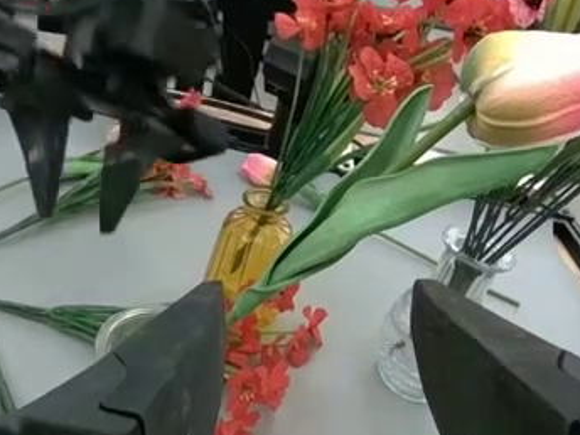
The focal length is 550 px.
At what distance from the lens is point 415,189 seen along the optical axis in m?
0.169

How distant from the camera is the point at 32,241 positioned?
18.06 inches

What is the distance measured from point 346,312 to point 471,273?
14.2cm

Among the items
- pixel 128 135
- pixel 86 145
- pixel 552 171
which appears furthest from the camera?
pixel 86 145

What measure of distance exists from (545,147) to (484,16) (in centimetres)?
12.1

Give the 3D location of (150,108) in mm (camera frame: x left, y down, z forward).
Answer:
(90, -70, 348)

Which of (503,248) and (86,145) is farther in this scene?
(86,145)

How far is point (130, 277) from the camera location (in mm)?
452

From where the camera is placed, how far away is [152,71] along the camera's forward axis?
12.39 inches

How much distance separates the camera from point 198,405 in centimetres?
8.0

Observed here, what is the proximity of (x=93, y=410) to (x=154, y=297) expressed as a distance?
396mm

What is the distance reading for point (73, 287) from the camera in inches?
16.80

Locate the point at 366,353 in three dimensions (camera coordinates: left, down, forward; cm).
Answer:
(-6.2, 11.1, 45.1)

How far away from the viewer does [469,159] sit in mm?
161

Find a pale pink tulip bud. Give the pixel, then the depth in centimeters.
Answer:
(547, 85), 14.0 centimeters

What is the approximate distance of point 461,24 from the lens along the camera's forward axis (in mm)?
251

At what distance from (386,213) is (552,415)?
0.376 ft

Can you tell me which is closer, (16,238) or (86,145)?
(16,238)
